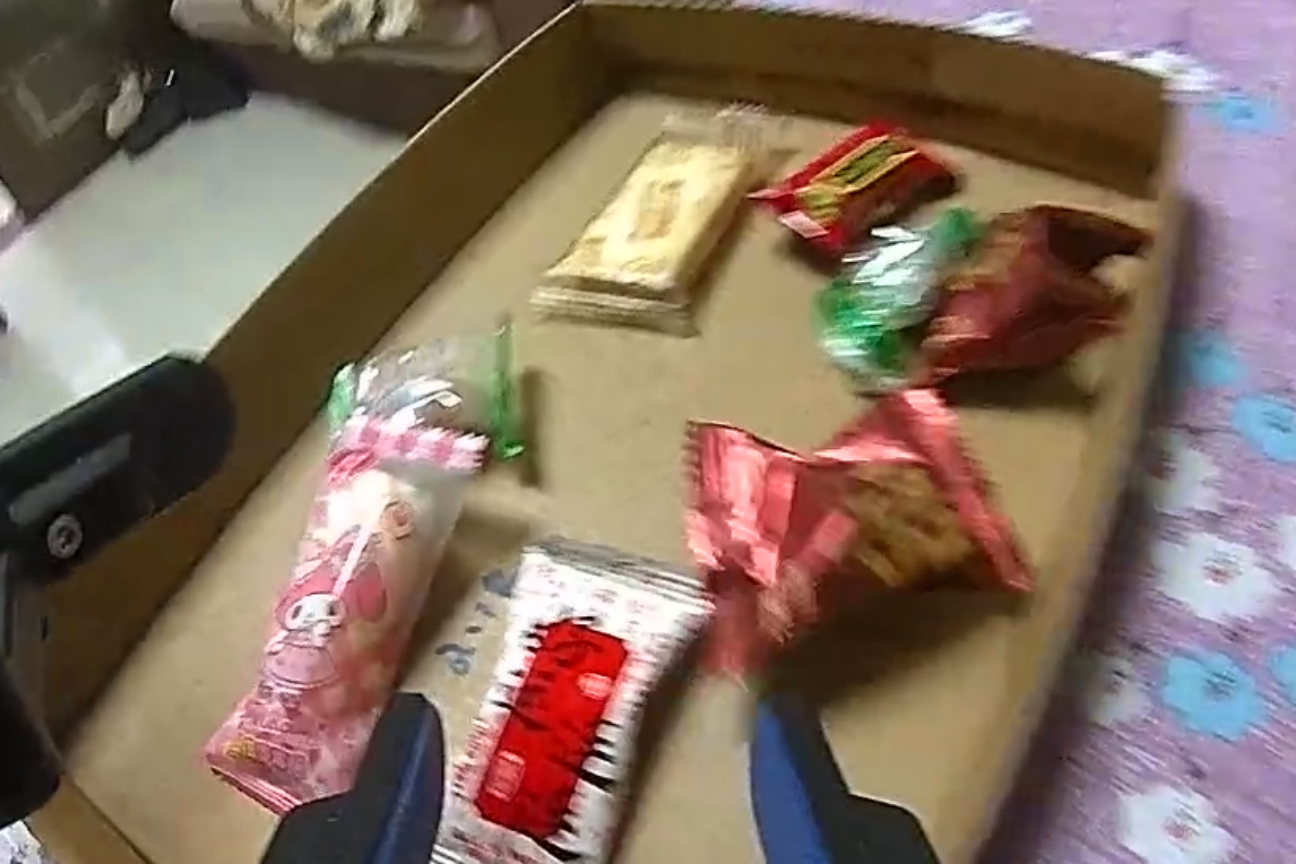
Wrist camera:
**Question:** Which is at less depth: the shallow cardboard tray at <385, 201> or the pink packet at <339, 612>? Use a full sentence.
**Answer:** In the comparison between the shallow cardboard tray at <385, 201> and the pink packet at <339, 612>, the closer to the camera is the pink packet.

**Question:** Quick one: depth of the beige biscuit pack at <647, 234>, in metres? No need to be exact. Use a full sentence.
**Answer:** The depth of the beige biscuit pack at <647, 234> is 0.26 m.

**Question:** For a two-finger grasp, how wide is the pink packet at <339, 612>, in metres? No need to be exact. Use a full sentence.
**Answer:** The breadth of the pink packet at <339, 612> is about 0.03 m.

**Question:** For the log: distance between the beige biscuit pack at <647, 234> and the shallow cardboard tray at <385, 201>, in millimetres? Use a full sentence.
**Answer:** Between the beige biscuit pack at <647, 234> and the shallow cardboard tray at <385, 201>, the distance is 79 mm.

